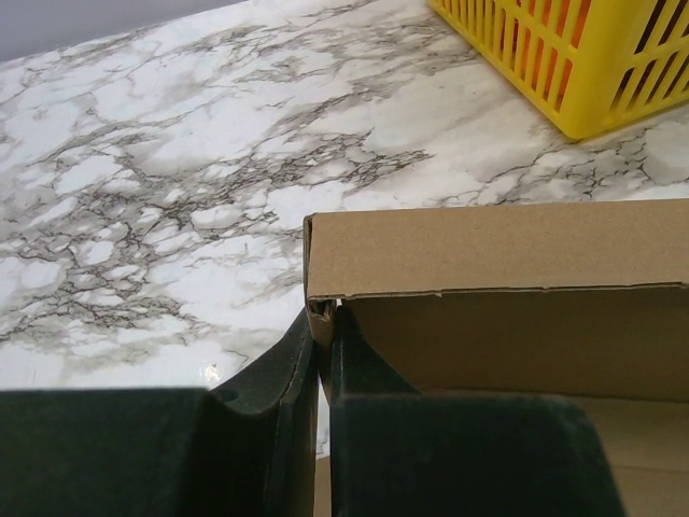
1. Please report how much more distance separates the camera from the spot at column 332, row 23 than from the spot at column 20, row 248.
11.4 cm.
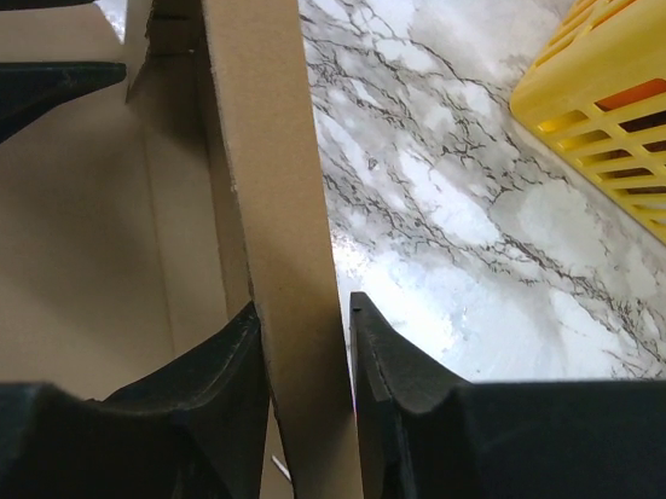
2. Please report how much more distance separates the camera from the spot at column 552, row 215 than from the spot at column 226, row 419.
20.5 cm.
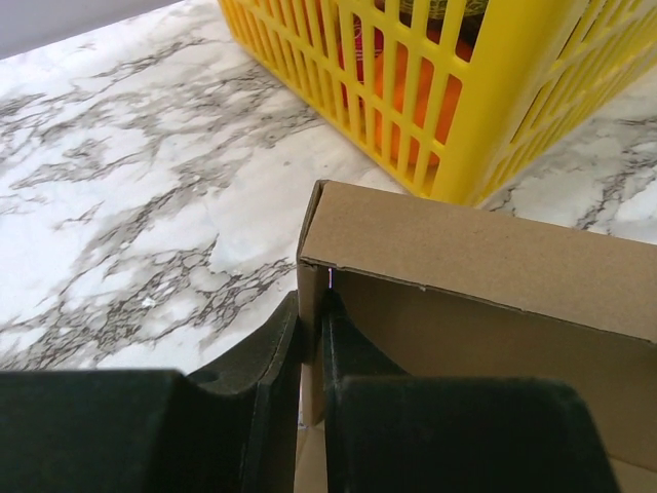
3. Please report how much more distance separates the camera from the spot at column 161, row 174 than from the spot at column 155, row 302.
4.9 cm.
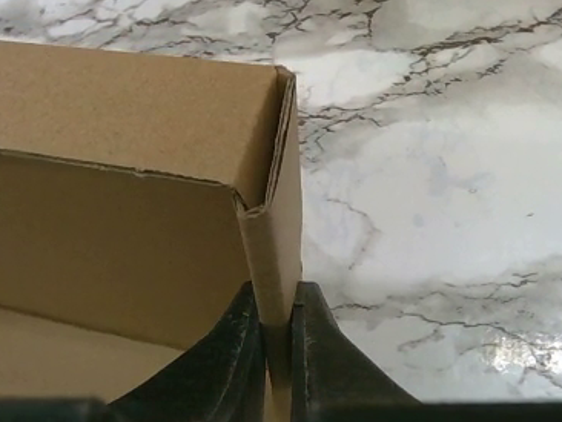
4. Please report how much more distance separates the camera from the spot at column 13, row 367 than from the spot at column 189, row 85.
10.8 cm.
